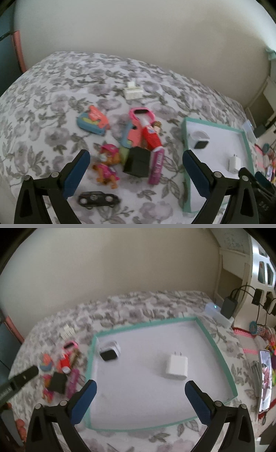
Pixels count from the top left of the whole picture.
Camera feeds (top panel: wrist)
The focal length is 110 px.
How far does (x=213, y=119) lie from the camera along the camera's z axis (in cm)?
33.8

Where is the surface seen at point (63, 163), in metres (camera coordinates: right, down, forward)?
(-0.156, 0.106, 0.183)

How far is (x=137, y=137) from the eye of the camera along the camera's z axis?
0.766 ft

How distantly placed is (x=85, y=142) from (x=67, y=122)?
7.8 centimetres

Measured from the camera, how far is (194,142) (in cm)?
24.0

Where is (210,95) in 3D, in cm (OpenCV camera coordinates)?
(32.8, -8.1, 43.3)

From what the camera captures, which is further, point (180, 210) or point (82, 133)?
point (82, 133)

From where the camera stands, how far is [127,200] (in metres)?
0.161

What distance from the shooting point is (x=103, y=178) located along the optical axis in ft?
0.555

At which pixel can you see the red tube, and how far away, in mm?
(151,136), 218 mm

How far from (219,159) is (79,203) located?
0.346 meters

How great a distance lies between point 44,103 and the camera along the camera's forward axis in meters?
0.272

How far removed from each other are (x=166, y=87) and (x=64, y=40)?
28.64 inches

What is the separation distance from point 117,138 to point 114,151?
5.5 centimetres

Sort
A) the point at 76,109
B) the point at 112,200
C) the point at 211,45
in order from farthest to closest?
the point at 211,45, the point at 76,109, the point at 112,200

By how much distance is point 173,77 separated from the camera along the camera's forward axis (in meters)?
0.460

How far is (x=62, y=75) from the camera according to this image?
379 millimetres

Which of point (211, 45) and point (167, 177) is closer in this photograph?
point (167, 177)
